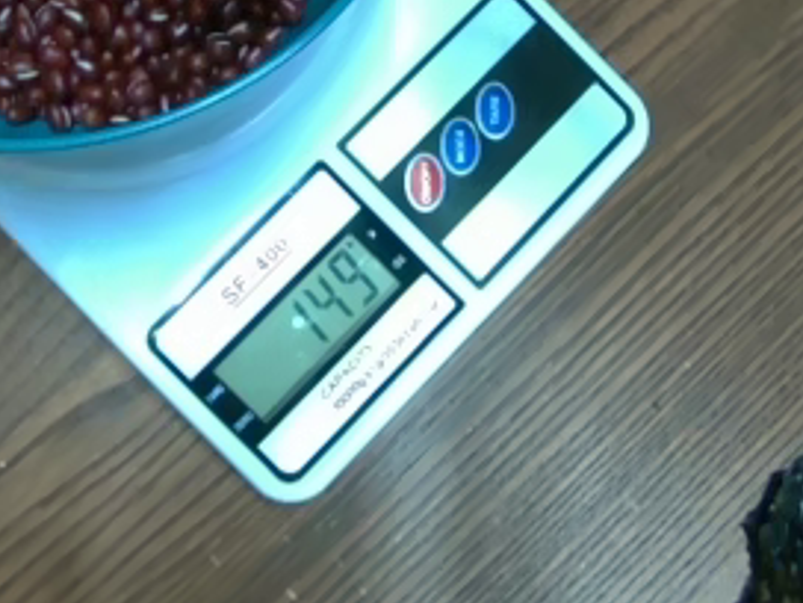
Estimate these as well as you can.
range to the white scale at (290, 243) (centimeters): 25.8
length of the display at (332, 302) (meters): 0.051
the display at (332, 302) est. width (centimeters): 2.1
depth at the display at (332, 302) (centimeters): 25.9
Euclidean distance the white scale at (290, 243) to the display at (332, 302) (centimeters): 1.9
